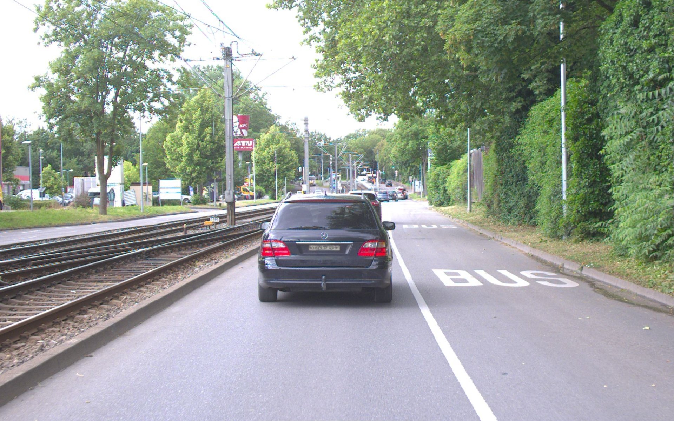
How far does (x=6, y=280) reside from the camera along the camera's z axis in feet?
63.4

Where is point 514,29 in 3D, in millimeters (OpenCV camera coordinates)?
(3294, -3208, 22019)

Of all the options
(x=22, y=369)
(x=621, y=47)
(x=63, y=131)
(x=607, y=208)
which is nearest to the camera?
(x=22, y=369)

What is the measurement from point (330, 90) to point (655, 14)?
1084 inches

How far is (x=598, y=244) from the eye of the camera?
2810cm

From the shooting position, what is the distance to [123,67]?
71.9 m

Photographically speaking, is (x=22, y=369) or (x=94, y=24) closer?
(x=22, y=369)

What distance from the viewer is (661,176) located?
19.3 meters

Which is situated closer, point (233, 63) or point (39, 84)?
point (233, 63)

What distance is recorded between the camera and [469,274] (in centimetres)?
2202

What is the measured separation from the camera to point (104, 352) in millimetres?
10999

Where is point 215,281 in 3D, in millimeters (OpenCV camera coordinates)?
(-1892, 1182, 19036)

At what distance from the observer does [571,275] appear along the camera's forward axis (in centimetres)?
2209

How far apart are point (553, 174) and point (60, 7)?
48.3m

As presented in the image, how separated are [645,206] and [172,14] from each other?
6125cm

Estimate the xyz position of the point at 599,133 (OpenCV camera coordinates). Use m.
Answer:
(6.27, -1.72, 28.50)

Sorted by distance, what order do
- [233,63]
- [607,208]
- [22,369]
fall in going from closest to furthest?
[22,369] → [607,208] → [233,63]

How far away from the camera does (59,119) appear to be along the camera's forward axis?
239 ft

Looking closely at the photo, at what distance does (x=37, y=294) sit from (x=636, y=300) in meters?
8.65

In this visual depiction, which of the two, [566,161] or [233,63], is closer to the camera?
[566,161]

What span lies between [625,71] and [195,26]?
5864cm

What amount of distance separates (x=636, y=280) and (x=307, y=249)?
21.0 ft

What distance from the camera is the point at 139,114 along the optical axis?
75.6 m
